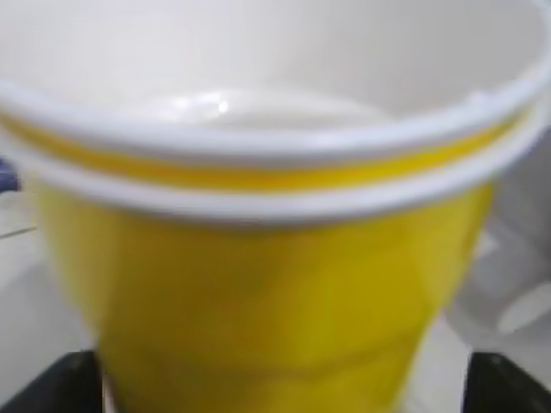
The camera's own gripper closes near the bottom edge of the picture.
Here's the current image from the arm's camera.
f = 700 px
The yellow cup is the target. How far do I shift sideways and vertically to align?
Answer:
Left 0.2 centimeters, up 4.4 centimeters
